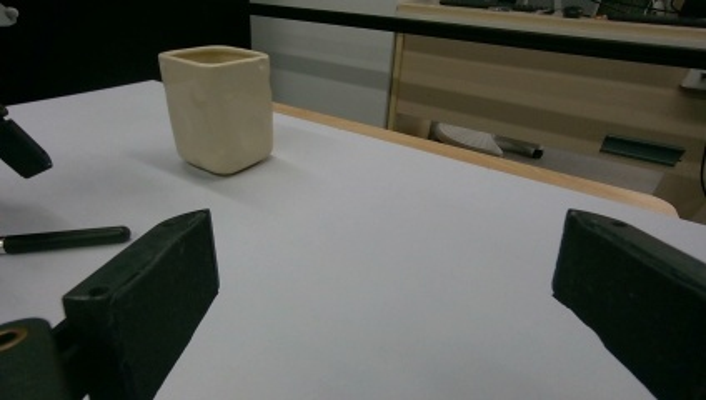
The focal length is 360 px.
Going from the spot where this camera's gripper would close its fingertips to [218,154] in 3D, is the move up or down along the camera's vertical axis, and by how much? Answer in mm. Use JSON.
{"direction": "up", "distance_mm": 52}

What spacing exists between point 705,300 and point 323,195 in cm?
29.0

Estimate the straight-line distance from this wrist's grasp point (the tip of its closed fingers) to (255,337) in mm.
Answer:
125

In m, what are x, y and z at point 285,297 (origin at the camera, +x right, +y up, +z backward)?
(-0.041, -0.060, -0.224)

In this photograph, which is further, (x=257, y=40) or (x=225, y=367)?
(x=257, y=40)

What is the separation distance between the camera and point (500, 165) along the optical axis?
0.466 meters

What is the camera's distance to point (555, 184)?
0.429 m

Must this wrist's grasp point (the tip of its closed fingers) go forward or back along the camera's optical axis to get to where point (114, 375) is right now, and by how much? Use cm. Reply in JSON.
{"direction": "back", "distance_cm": 5.4}

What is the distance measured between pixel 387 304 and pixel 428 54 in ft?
4.529

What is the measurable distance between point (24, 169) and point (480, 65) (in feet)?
4.518

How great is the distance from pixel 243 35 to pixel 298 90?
34.6 centimetres

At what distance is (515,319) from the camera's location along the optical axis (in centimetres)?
22.1

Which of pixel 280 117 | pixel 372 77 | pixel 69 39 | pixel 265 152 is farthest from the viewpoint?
pixel 372 77

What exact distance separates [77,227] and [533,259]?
34.7 centimetres

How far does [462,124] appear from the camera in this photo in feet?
4.812

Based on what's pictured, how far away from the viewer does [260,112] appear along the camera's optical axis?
1.161 ft

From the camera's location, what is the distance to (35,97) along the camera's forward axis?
3.180 ft

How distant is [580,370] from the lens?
0.192 metres

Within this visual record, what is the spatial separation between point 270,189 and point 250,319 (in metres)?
0.156

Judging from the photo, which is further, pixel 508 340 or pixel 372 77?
pixel 372 77

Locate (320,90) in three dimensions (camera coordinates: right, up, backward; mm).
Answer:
(-146, 520, -1706)

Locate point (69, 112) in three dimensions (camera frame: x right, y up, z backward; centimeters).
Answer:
(-38.5, 12.1, -48.8)

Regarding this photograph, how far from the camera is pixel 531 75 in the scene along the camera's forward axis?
1.259 m

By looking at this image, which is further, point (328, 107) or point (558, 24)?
point (328, 107)

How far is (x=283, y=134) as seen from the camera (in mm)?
466

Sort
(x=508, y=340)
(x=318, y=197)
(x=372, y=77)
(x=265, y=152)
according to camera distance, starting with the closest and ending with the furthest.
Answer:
(x=508, y=340), (x=318, y=197), (x=265, y=152), (x=372, y=77)

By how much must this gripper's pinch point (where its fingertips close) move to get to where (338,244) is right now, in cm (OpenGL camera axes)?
(-1.9, -2.5, -16.3)
